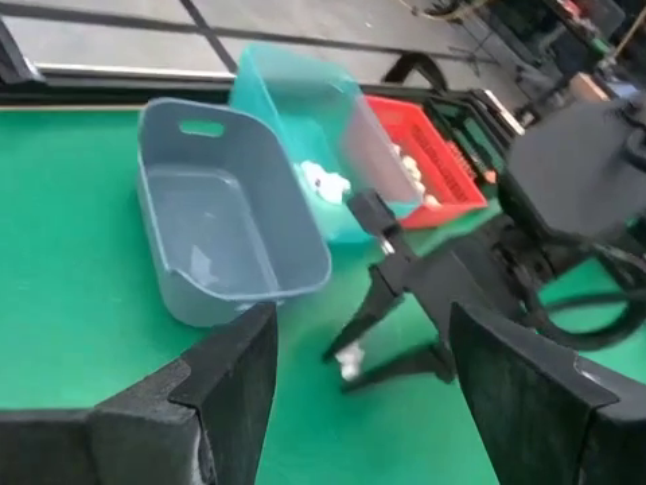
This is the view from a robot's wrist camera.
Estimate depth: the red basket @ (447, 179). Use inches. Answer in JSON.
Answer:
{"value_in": 19.7}
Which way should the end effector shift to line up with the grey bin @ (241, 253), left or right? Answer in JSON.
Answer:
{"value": "left"}
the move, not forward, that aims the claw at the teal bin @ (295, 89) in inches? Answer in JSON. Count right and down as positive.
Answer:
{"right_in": -1.6, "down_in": -2.1}
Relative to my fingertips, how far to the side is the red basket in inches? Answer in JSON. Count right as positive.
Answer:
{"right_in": 5.1}
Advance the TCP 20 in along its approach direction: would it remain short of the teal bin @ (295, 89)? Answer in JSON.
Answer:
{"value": false}
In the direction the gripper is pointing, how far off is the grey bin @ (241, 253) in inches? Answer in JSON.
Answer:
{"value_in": 8.3}
